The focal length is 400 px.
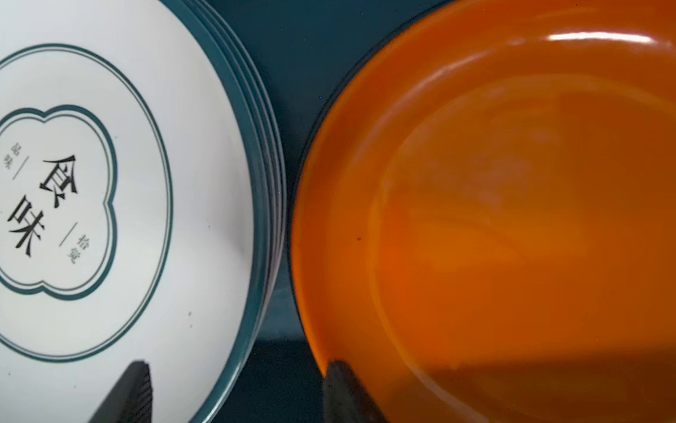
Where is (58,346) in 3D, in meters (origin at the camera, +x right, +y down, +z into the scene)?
(-0.105, 0.049, 0.135)

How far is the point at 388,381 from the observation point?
14.4cm

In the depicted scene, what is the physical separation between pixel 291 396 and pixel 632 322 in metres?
0.11

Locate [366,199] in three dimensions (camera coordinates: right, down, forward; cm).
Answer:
(0.8, -0.5, 14.1)

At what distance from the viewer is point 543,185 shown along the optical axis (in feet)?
0.47

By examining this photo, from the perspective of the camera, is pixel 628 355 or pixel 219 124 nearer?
pixel 219 124

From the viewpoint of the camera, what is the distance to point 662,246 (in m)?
0.14

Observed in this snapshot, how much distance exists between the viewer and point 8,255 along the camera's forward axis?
0.13 metres

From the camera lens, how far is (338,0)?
148mm

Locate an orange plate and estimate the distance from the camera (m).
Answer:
(570, 229), 0.143 m

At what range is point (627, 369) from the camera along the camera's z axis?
14.4 cm

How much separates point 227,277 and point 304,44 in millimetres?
89

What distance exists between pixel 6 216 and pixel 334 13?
0.493 feet

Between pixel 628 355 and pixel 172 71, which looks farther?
pixel 628 355

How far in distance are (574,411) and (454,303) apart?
4.0 centimetres

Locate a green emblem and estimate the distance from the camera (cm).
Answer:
[64, 205], 13.0 cm

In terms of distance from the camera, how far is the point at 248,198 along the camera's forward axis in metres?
0.11

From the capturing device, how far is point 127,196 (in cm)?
12.7

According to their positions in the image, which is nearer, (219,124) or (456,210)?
(219,124)
